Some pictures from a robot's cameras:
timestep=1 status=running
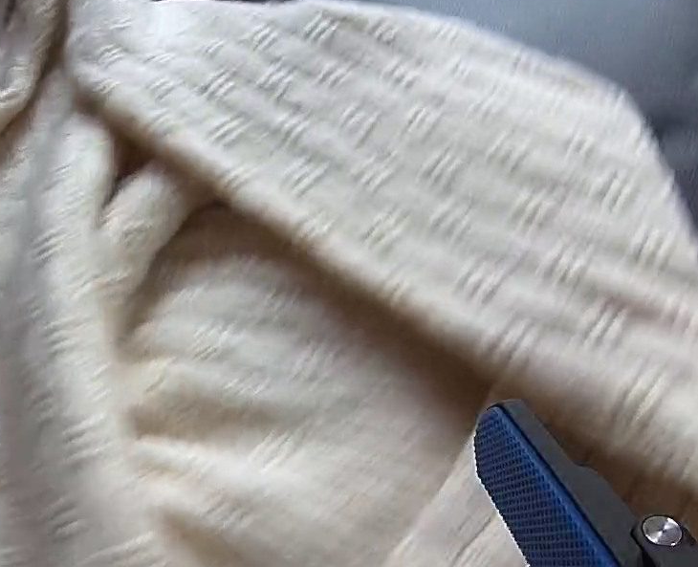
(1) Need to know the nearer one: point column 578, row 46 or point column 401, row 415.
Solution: point column 401, row 415
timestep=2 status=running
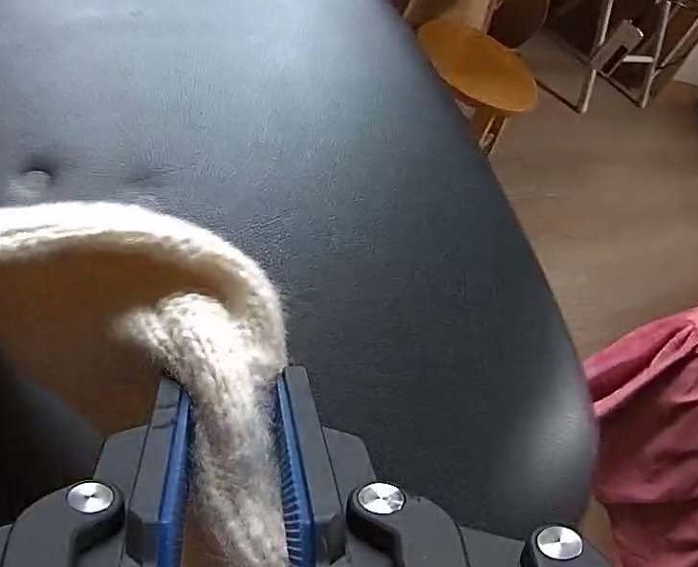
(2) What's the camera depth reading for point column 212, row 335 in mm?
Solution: approximately 113mm
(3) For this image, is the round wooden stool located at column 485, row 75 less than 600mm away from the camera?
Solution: no
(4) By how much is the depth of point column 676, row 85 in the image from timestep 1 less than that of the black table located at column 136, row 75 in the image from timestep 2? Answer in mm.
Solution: 60mm
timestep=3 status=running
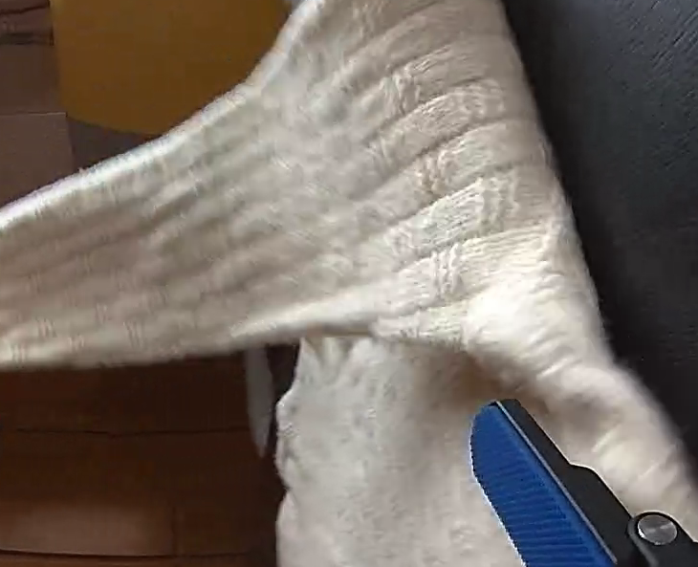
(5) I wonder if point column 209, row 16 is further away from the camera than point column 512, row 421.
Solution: yes
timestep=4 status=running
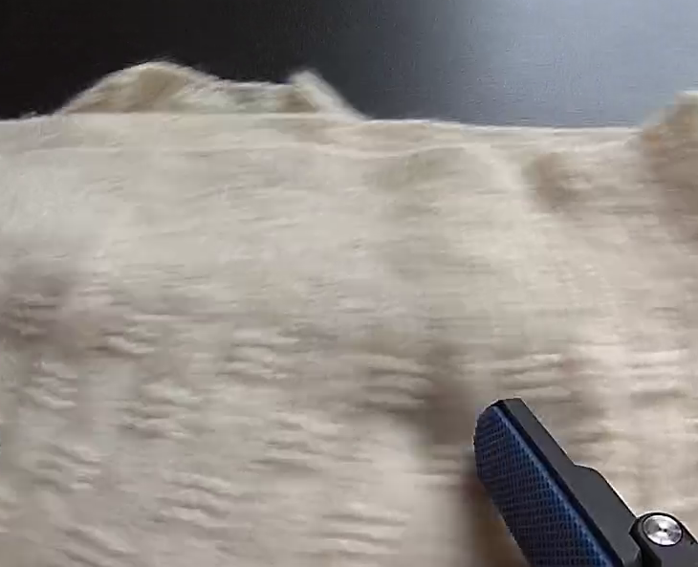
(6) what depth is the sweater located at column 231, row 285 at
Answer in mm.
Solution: approximately 164mm
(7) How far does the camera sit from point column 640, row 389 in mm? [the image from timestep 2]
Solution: approximately 554mm
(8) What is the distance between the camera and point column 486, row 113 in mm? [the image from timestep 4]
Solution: approximately 236mm
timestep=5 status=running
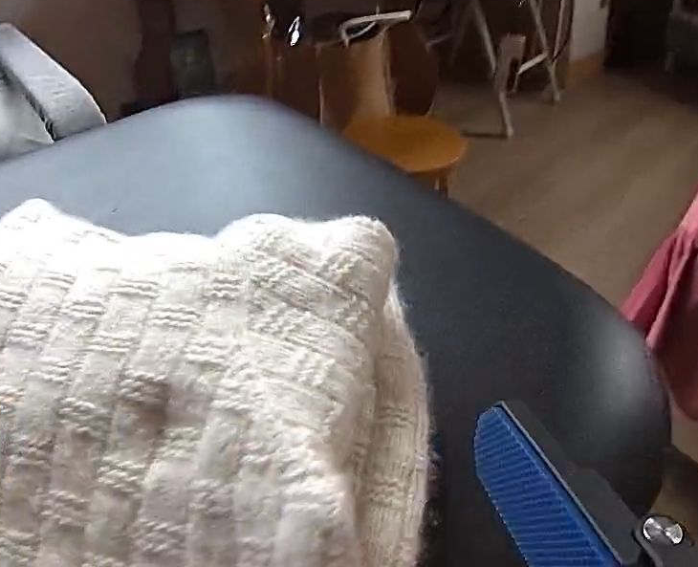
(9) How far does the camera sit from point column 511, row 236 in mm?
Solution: approximately 425mm
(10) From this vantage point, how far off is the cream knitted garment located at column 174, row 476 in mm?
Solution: approximately 174mm
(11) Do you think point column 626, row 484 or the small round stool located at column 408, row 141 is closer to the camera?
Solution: point column 626, row 484
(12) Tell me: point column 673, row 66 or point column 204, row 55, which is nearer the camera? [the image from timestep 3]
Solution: point column 673, row 66
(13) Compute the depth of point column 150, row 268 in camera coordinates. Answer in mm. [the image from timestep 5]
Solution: approximately 234mm
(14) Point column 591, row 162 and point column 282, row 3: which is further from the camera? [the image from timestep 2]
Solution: point column 591, row 162
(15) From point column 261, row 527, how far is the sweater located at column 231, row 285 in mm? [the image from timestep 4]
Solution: approximately 68mm
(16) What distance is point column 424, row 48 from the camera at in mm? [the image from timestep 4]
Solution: approximately 263mm
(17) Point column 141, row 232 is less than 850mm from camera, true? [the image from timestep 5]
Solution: yes
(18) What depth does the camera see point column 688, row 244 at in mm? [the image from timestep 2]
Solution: approximately 1331mm
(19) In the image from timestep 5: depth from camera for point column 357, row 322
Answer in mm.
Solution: approximately 218mm
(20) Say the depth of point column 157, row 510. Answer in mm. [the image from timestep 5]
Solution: approximately 167mm
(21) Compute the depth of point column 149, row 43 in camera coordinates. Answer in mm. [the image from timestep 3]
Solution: approximately 927mm
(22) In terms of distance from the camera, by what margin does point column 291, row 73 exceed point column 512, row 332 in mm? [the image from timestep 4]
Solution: approximately 117mm
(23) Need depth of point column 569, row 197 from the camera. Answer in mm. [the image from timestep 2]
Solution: approximately 1233mm
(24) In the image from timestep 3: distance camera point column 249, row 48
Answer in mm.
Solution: approximately 934mm
